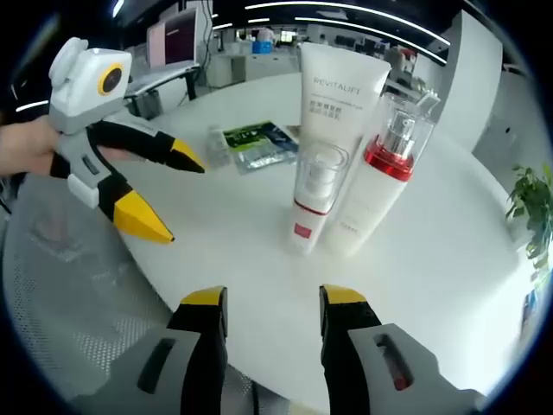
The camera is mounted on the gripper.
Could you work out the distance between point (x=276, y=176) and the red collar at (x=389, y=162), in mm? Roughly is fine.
189 millimeters
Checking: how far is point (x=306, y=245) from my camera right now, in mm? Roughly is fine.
169 millimeters
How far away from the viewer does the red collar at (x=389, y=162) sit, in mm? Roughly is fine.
101 millimeters
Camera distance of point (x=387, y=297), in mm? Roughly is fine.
160 millimeters
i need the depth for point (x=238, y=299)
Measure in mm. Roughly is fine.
164 millimeters
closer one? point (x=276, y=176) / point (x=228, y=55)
point (x=276, y=176)
